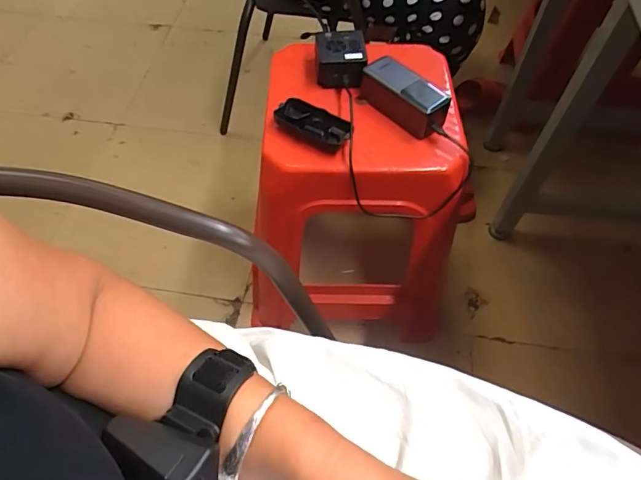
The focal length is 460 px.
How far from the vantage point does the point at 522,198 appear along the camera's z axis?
40.09 inches

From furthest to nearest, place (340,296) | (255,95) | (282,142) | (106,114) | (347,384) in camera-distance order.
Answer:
(255,95) → (106,114) → (340,296) → (282,142) → (347,384)

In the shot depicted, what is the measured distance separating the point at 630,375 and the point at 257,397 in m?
0.963

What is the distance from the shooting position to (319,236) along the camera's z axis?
121.6 centimetres

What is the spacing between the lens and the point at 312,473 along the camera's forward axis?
0.240 m

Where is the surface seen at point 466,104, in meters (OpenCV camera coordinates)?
(0.448, -0.417, 1.427)

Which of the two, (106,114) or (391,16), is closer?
(391,16)

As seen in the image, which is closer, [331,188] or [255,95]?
[331,188]

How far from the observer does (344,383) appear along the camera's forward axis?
1.225 ft

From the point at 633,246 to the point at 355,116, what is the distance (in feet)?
2.889

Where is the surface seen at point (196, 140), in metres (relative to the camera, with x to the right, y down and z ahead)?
(-0.383, -0.309, 1.412)

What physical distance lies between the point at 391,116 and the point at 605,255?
736mm

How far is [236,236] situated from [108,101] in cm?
135.0

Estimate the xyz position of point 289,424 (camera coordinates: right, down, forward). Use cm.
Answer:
(-1.8, 10.4, 25.9)

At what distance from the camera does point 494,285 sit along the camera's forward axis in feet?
3.541

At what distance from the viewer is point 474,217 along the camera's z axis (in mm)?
1174

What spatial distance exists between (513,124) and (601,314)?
1.795 ft

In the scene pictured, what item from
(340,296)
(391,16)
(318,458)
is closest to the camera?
(318,458)

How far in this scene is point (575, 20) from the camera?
3.416 ft

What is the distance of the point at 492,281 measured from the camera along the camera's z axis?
1.085 metres

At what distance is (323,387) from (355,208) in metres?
0.347

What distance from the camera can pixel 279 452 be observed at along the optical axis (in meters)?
0.248

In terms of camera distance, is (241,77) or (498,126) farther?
(241,77)
